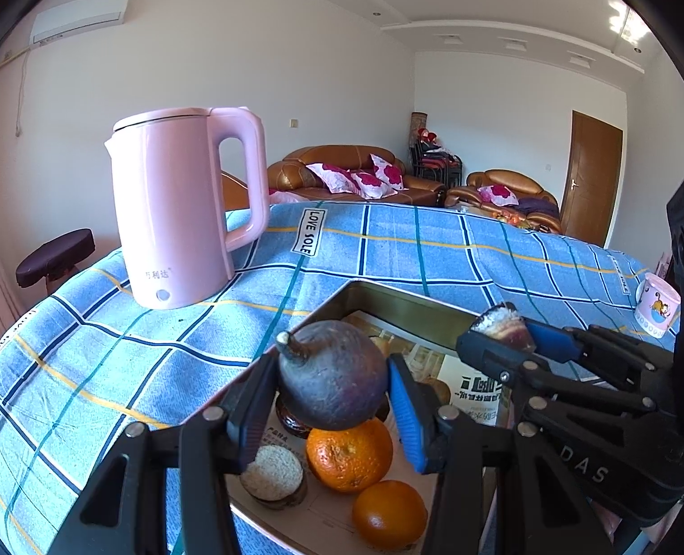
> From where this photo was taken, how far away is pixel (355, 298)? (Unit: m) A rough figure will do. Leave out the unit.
0.25
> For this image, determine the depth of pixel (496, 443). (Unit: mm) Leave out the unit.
62
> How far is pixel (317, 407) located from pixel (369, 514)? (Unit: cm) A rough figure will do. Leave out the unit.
6
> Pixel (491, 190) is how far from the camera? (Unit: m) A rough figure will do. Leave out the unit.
2.90
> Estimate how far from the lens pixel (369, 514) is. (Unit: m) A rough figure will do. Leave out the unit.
0.09
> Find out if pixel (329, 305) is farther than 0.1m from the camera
yes
